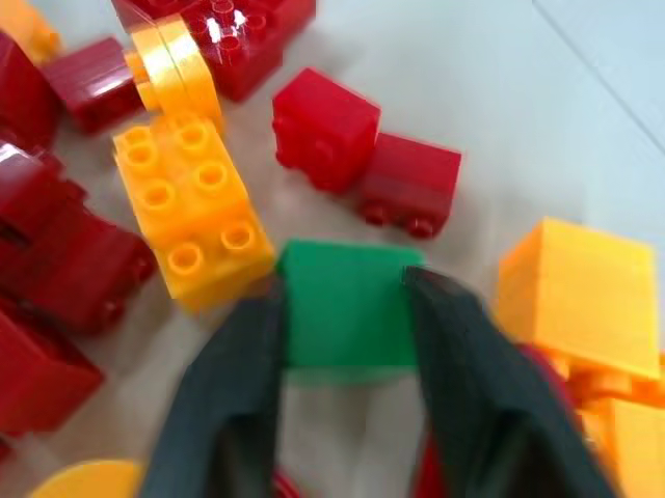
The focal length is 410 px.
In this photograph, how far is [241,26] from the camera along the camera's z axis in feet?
0.50

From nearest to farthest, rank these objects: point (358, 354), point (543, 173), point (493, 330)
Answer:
point (493, 330) < point (358, 354) < point (543, 173)

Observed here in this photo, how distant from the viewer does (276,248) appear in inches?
5.33

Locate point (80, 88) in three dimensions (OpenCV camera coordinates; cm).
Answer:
(-8.5, -5.6, 14.1)

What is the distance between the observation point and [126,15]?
0.15m

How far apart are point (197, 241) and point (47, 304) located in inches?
1.66

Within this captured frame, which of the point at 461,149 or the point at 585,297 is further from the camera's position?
the point at 461,149

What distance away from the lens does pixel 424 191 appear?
131 millimetres

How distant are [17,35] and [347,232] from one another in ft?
0.45

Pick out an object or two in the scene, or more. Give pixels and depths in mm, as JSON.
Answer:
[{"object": "red brick", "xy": [364, 155], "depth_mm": 135}, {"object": "yellow brick", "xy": [186, 206], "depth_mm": 108}]

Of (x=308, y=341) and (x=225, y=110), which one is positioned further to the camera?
(x=225, y=110)

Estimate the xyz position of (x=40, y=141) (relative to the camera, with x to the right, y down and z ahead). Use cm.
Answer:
(-9.8, -3.7, 13.9)

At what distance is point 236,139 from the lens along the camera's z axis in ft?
0.51

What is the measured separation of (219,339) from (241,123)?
0.11m

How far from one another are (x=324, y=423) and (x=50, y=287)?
8.2 centimetres

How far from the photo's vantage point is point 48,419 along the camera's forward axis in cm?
10.3

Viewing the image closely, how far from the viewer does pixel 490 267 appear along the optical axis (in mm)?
137

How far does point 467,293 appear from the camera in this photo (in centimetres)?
8.1
